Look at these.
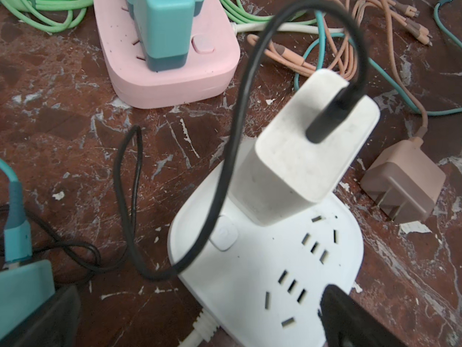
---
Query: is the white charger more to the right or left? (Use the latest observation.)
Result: right
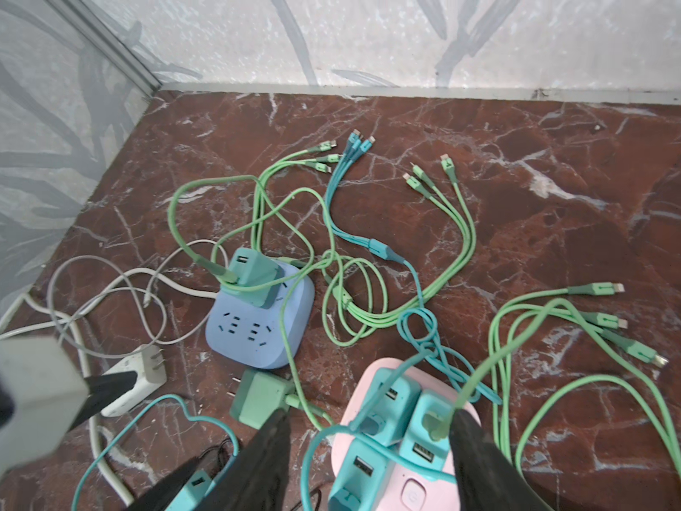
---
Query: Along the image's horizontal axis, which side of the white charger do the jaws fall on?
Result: right
